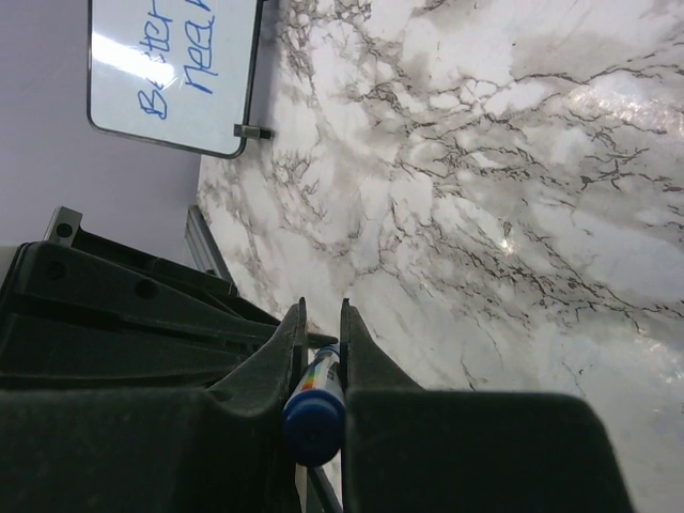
Q: depth from camera for the spot at pixel (591, 325)
(Unit: mm)
A: I'd estimate 173 mm.
Q: the spot at pixel (4, 342) further than 200 mm from cam
Reply YES or NO.
A: NO
Q: Next, the distance between the spot at pixel (465, 67) and the spot at pixel (566, 164). (Unit: mm)
A: My estimate is 84 mm.
Q: I'd like to know the distance between the spot at pixel (591, 325) and the spot at pixel (177, 242). (Unit: mm)
A: Around 797 mm, point to point.
Q: Distance, the spot at pixel (404, 301) to the spot at pixel (279, 250)? (Unit: mm)
A: Straight line: 207 mm.
Q: Which is at less depth: the spot at pixel (279, 250) or the spot at pixel (404, 301)?
A: The spot at pixel (404, 301) is the nearer one.
Q: Let me know whether the spot at pixel (177, 242) is farther from the camera than 1900 mm. Reply YES or NO.
A: NO
Q: What depth would a depth sensor at the camera report for the spot at pixel (566, 164)? (Unit: mm)
A: It's roughly 181 mm from the lens.
